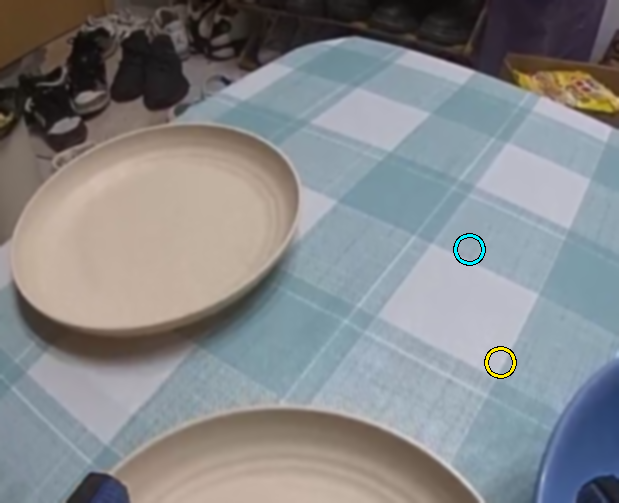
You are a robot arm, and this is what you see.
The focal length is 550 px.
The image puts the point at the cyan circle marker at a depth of 35 centimeters.
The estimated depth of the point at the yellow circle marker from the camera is 28 centimeters.
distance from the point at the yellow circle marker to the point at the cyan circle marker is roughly 9 centimeters
